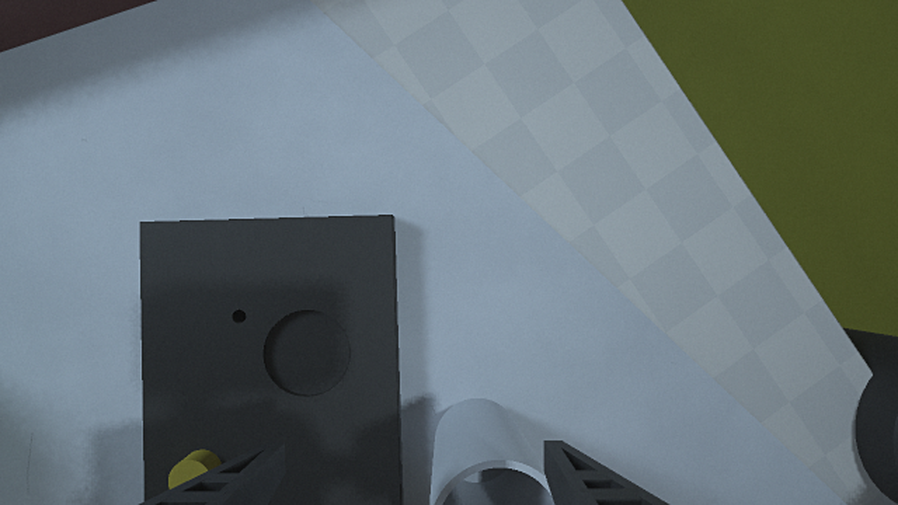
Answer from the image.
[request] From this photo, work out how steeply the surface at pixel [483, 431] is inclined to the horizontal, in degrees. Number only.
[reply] 88
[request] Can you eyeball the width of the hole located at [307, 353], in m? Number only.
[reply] 0.041
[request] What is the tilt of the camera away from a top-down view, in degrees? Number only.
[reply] 3
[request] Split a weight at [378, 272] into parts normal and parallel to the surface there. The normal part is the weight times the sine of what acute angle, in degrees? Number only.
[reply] 90
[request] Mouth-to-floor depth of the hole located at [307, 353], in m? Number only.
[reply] 0.003
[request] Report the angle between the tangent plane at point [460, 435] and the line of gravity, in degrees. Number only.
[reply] 2
